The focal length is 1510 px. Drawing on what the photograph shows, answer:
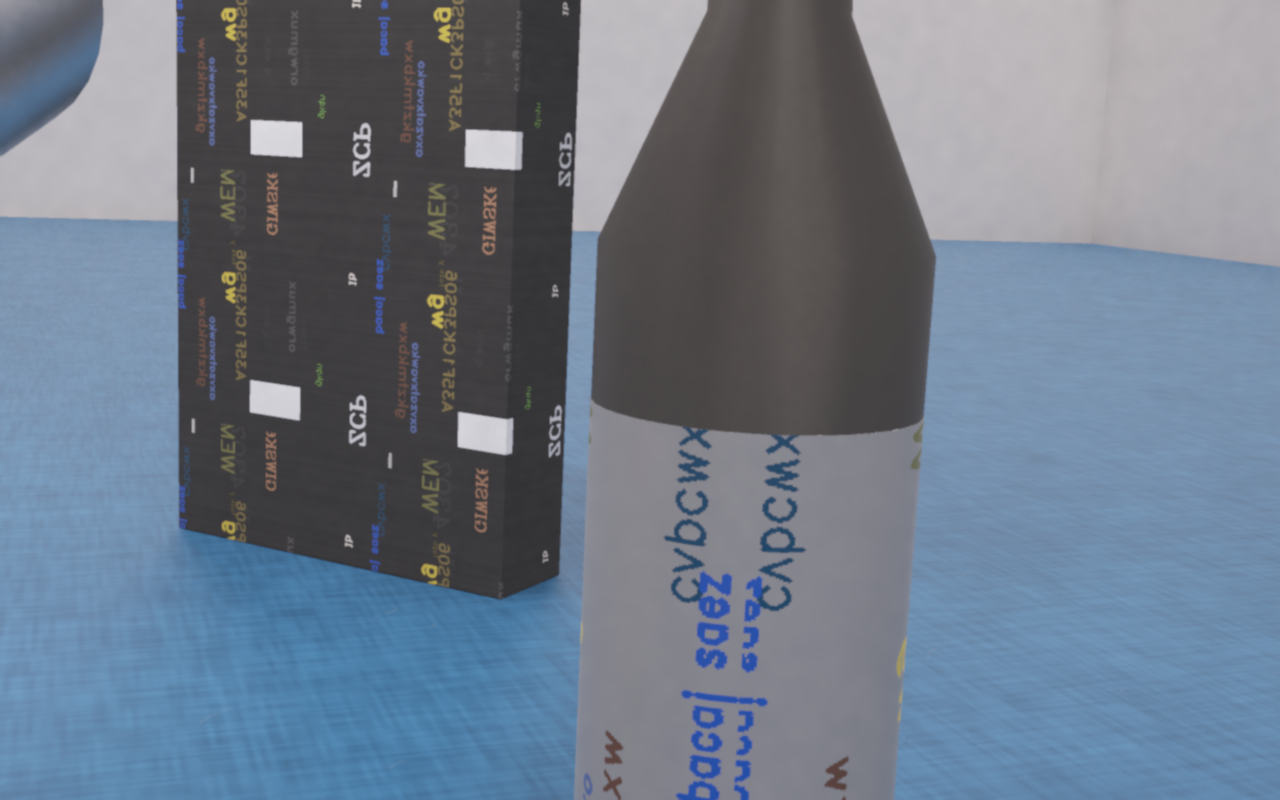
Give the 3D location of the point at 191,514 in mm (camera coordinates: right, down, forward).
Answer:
(-231, 59, 775)

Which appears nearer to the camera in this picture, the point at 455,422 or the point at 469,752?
the point at 469,752

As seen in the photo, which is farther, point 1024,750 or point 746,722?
point 1024,750

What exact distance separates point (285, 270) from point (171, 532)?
0.156m

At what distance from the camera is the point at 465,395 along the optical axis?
68.0cm

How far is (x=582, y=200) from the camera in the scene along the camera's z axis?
11.612 ft

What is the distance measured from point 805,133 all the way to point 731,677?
0.114 metres

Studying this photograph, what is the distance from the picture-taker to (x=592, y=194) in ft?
11.632

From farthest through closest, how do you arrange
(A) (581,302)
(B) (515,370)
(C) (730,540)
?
(A) (581,302), (B) (515,370), (C) (730,540)

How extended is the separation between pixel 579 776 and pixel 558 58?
40.2cm

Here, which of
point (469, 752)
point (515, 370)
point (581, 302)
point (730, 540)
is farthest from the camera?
point (581, 302)

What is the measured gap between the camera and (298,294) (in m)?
0.721

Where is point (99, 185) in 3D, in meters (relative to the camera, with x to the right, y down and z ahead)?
(-1.135, -0.450, 3.162)

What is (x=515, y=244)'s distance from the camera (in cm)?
66.0

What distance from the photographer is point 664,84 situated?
356.1 cm

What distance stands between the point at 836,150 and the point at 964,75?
3.698 metres

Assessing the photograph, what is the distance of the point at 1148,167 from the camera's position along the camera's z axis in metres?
3.845

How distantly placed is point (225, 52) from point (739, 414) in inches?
19.72

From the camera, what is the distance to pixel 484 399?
2.216 feet

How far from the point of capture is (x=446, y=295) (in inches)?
26.72

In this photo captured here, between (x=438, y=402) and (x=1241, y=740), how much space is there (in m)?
0.363

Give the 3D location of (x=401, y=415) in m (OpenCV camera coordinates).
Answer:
(-0.111, 0.007, 0.700)
